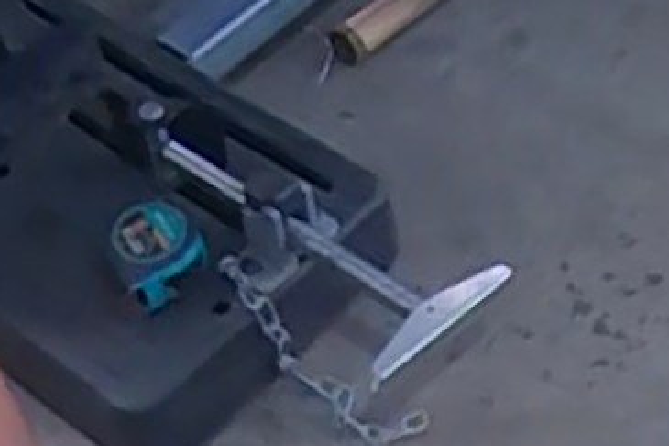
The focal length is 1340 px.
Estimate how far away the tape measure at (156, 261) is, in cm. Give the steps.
Edge pixels: (115, 220), (176, 297)
Real span ≈ 6.2 cm
Apparent span = √((176 - 115)² + (297 - 220)²) = 98 px
Depth = focal length · real span / apparent span = 1340 · 6.2 / 98 = 84.8 cm
